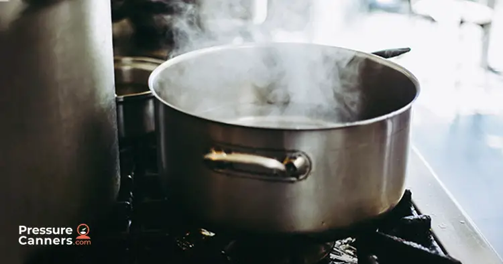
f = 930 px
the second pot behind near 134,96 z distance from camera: 126 cm
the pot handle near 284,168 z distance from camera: 98 cm
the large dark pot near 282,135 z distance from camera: 98 cm
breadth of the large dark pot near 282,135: 28 cm
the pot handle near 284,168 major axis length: 11 cm
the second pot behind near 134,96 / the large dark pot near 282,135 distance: 34 cm
